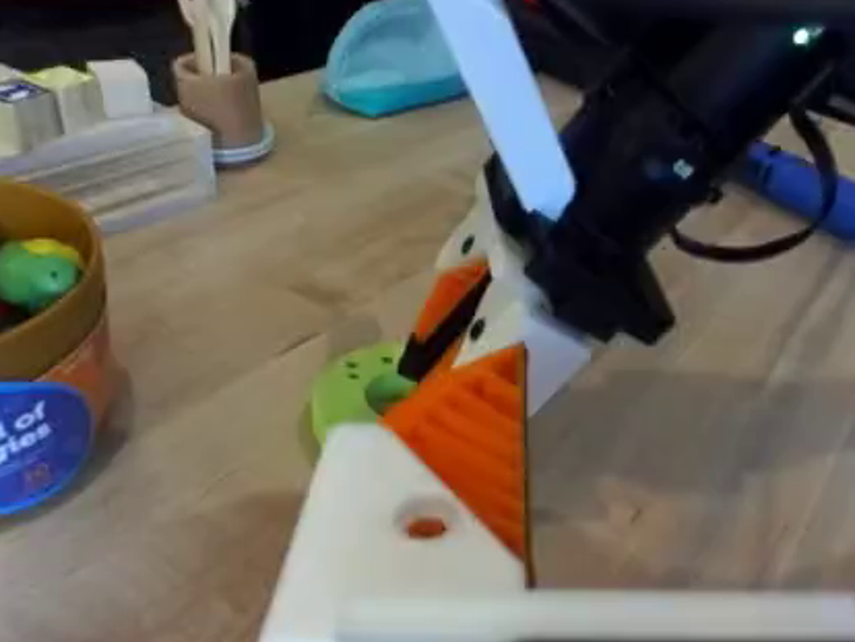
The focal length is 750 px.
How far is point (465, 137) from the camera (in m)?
0.696
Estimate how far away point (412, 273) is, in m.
0.505
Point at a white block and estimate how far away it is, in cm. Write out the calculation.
Pixel: (122, 77)
Endpoints: (117, 60), (122, 117)
Apparent size = sqrt((122 - 117)**2 + (117 - 60)**2) = 57 px
True size ~ 3.9 cm
Distance from the camera = focal length * true size / apparent size = 750 * 3.9 / 57 = 51.3 cm
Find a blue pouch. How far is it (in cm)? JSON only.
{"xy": [393, 75], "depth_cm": 69.7}
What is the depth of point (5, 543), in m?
0.304
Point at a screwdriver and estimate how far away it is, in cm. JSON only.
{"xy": [775, 172], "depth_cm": 66.6}
